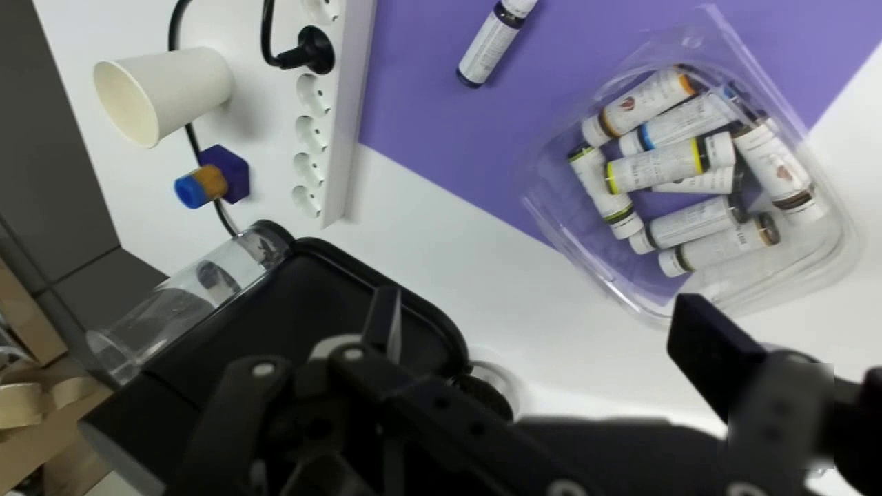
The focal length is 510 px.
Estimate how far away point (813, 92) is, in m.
0.307
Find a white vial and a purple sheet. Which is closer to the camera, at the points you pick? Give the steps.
White vial: at (586, 157), depth ≈ 37.3 cm
Purple sheet: at (455, 131), depth ≈ 44.7 cm
Comparison: 37.3 < 44.7
Closer: white vial
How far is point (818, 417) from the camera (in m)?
0.090
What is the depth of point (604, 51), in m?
0.352
